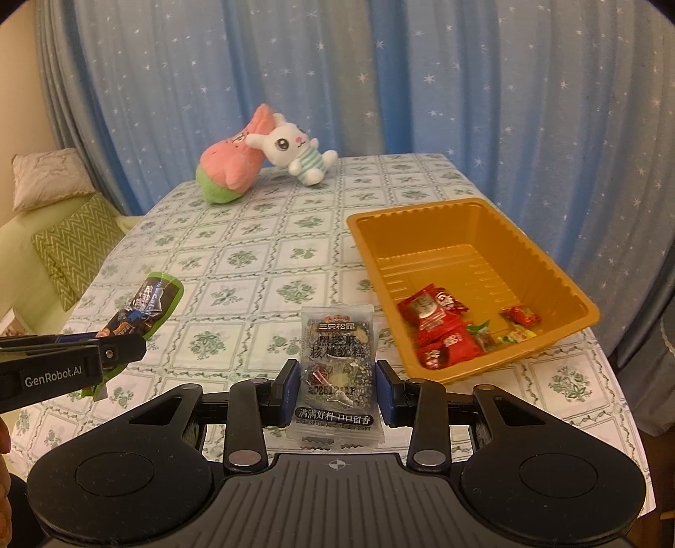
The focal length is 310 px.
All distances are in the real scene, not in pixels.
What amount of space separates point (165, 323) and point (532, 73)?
98.1 centimetres

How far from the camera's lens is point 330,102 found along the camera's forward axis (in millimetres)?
802

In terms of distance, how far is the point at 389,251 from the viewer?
1.414ft

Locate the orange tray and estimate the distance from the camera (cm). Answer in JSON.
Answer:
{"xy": [422, 223], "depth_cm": 42.1}

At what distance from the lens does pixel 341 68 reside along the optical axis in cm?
66.5

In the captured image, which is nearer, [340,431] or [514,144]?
[340,431]

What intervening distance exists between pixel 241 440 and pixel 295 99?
0.954m

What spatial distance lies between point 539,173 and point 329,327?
902mm

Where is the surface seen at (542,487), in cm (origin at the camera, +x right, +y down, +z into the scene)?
(3.9, 3.7, 4.1)

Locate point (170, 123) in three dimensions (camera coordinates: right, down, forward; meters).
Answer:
(-0.609, -0.622, 0.926)

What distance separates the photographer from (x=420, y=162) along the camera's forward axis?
0.723 meters

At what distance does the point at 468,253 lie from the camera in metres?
0.426

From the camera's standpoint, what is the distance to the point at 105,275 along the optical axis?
0.497 m

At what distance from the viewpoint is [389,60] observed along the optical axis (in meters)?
0.682

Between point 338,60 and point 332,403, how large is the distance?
32.69 inches

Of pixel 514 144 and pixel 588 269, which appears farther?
pixel 588 269

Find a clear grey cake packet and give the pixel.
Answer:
[337,362]

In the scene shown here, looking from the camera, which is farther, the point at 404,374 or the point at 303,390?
the point at 404,374

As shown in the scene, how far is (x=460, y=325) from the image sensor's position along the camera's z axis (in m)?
0.298
